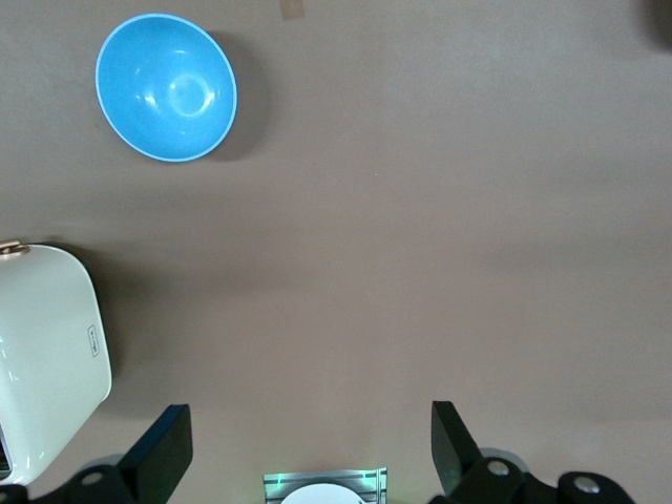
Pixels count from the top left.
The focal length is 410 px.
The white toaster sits 43.5 cm from the camera.
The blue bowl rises 5.2 cm from the work surface.
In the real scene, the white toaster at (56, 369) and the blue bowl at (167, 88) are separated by 32.6 cm, point to point.
